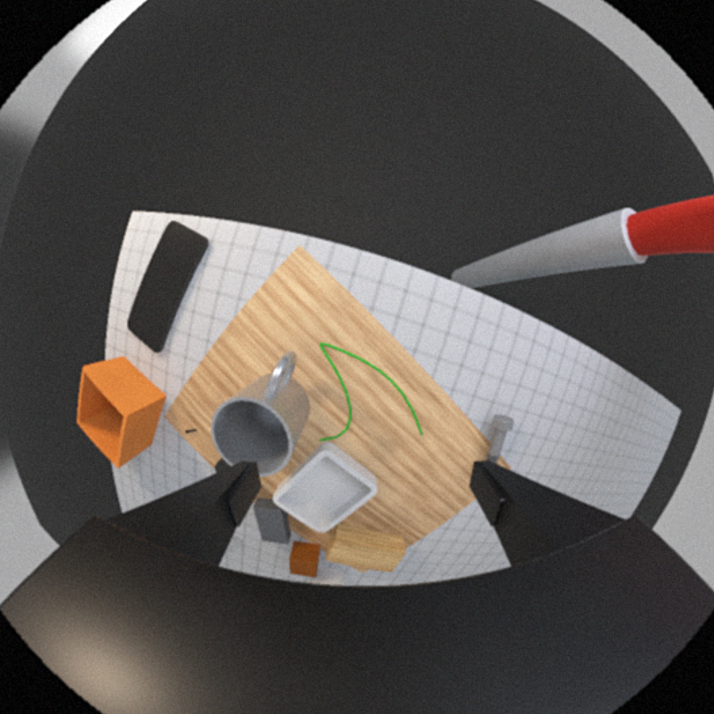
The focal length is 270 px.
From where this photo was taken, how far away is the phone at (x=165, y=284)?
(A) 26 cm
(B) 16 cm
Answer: A
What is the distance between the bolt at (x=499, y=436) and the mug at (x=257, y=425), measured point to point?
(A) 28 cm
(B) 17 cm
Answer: A
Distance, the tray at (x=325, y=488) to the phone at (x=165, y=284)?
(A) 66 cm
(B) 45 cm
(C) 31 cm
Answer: C
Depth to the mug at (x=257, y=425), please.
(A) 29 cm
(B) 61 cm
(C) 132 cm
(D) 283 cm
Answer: A
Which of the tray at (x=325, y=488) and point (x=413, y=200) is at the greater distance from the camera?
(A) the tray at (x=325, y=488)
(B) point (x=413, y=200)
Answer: B
